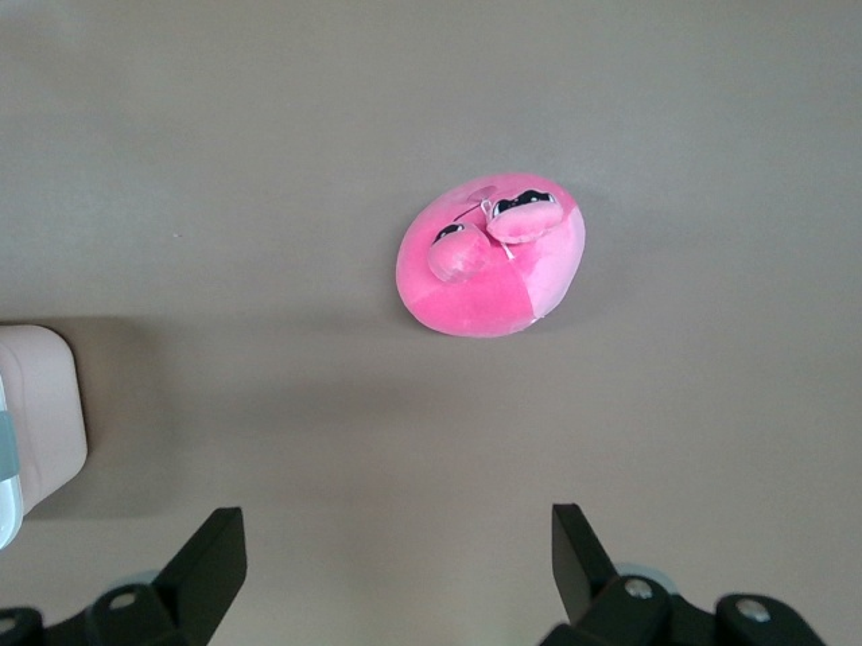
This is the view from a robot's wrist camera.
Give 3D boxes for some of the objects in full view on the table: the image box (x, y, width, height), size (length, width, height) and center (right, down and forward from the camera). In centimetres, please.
pink plush toy: [396, 174, 189, 164]; [16.5, 14.1, 19.4]; [5.2, -6.0, 48.1] cm

